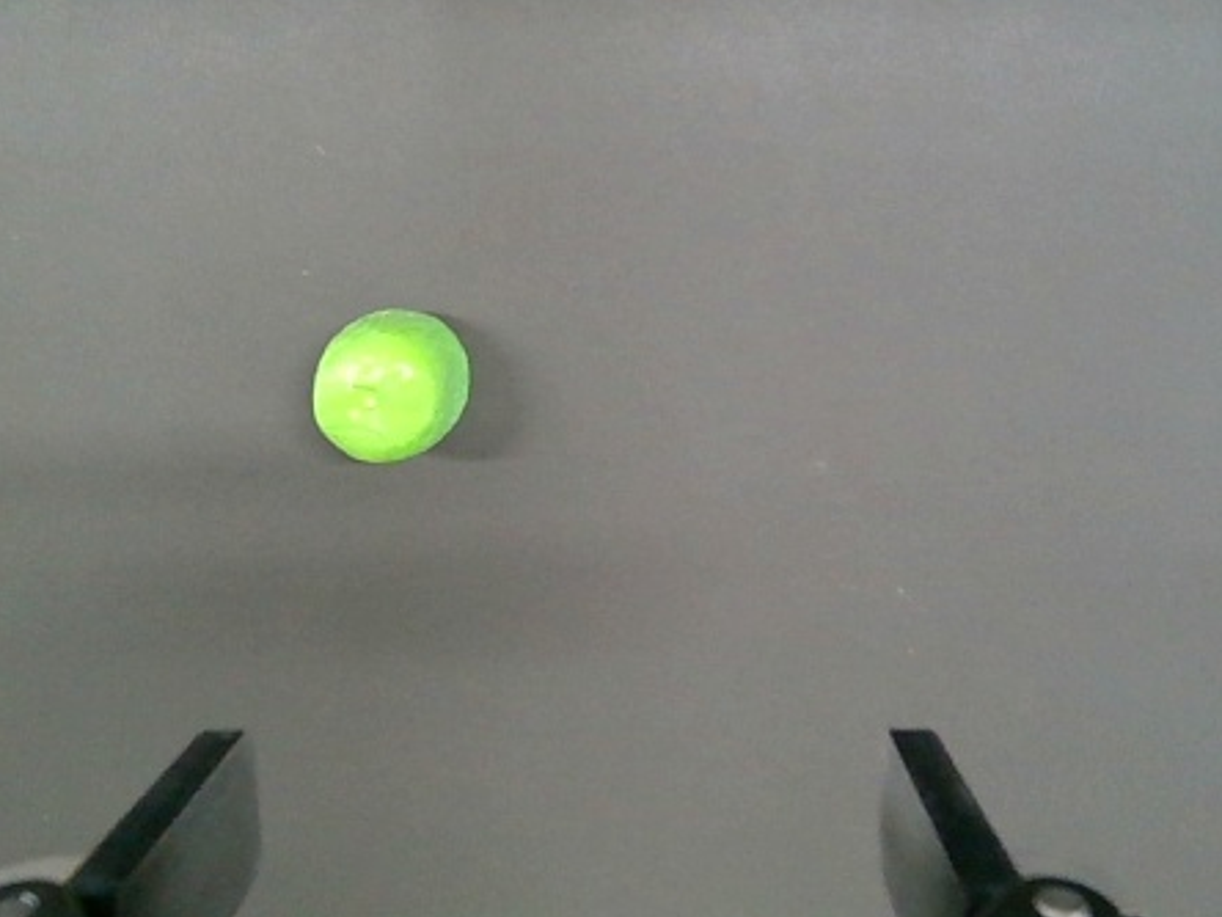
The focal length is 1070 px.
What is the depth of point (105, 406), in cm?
57.4
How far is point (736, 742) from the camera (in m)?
0.61
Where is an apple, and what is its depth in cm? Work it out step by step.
Position in the image: (392, 389)
Edges: (312, 386), (469, 386)
Apparent size = 469 - 312 = 157 px
Actual size: about 7.7 cm
Depth = focal length * actual size / apparent size = 1070 * 7.7 / 157 = 52.5 cm
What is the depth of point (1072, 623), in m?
0.59
